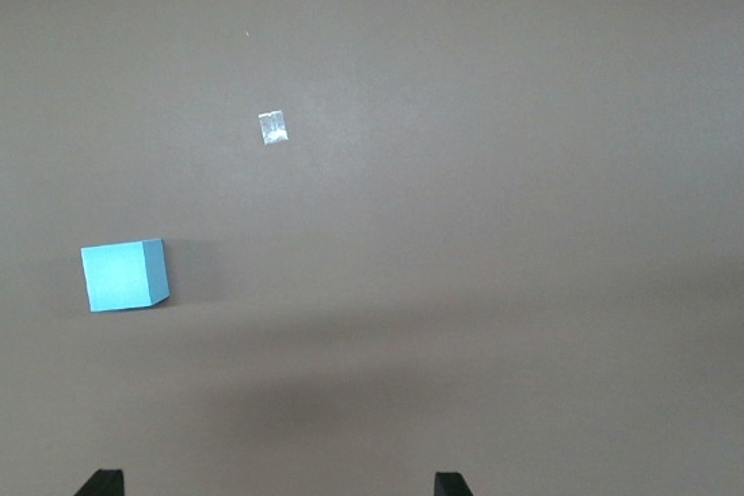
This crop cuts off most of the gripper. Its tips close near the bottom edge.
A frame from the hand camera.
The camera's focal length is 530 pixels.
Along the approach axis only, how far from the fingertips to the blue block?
about 32.4 centimeters
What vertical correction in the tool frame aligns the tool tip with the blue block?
up: 4.3 centimeters
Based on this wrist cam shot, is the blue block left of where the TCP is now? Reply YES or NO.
YES
